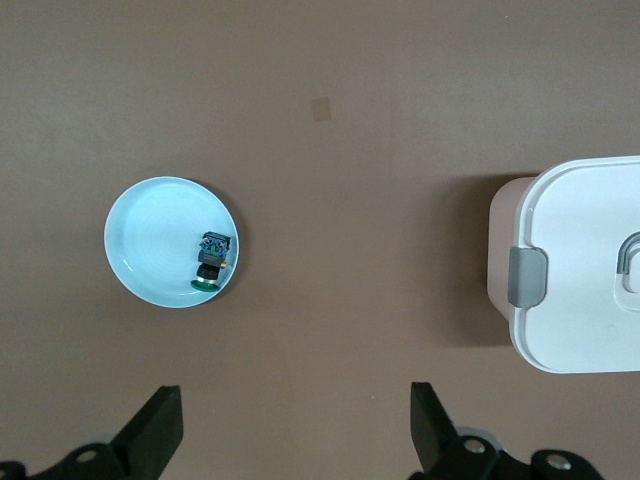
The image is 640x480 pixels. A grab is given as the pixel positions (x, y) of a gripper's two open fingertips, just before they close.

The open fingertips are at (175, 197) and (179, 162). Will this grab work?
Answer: Yes

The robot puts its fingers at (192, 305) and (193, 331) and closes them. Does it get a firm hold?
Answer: No

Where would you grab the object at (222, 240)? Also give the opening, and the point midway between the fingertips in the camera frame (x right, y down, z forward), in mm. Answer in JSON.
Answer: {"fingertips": [[195, 251], [242, 273]], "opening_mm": 73, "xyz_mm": [-148, 26, 549]}

